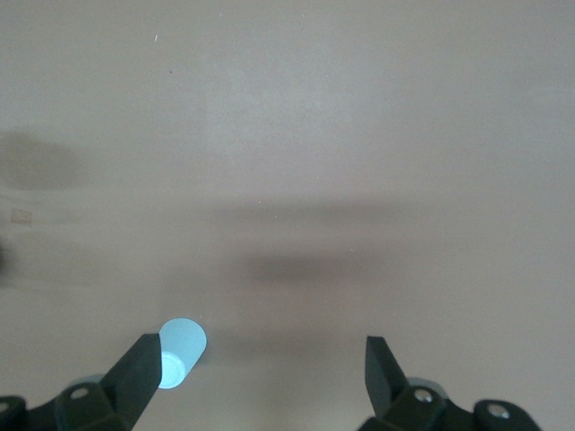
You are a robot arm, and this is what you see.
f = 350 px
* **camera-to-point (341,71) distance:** 19 inches
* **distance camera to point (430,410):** 4 inches
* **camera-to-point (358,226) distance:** 20 inches
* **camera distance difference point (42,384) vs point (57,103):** 3 inches
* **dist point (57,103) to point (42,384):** 18 inches
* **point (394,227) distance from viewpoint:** 20 inches
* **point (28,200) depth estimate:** 20 inches
